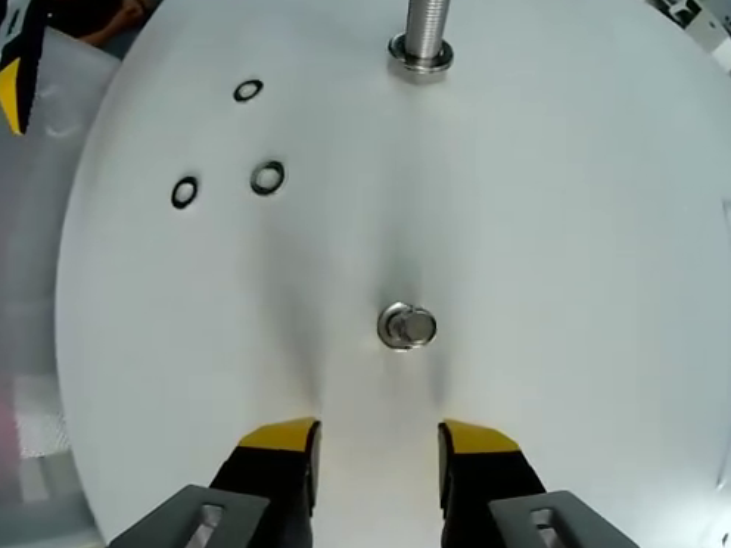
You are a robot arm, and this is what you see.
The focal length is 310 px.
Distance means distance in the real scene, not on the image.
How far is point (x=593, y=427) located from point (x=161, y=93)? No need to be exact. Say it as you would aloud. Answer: thirty-five centimetres
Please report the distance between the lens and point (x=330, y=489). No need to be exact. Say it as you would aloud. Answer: twelve centimetres
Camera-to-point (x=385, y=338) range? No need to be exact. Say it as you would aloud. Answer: thirteen centimetres
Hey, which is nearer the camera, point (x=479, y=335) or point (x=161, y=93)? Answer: point (x=479, y=335)
